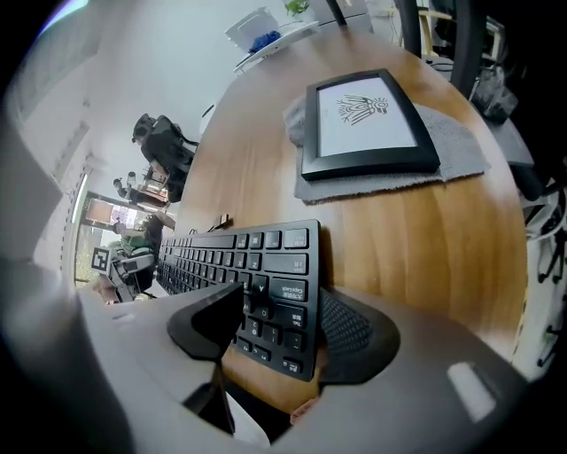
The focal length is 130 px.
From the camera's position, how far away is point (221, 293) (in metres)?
0.073

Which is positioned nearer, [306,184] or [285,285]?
[285,285]

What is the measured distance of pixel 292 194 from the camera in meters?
0.129

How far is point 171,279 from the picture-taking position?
0.152m

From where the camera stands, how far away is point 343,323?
62 mm

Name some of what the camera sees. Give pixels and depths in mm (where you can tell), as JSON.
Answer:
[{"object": "keyboard", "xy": [258, 265], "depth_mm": 105}, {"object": "grey mat", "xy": [460, 150]}]

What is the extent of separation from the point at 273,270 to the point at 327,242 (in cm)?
4.9

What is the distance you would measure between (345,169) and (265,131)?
144 millimetres

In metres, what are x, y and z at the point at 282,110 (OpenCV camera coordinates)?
(-0.004, -0.171, 0.167)

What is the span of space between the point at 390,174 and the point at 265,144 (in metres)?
0.153

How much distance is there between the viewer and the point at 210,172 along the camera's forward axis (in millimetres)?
239

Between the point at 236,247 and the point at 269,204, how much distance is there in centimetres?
5.7

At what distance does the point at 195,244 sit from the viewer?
13.9 centimetres

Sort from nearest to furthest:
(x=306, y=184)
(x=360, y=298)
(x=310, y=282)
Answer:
(x=360, y=298)
(x=310, y=282)
(x=306, y=184)

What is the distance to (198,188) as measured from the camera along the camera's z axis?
25.8 centimetres

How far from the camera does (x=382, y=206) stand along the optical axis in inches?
3.38

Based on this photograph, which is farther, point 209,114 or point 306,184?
point 209,114

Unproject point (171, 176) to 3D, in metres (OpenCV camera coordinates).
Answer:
(-1.193, -0.490, 1.114)
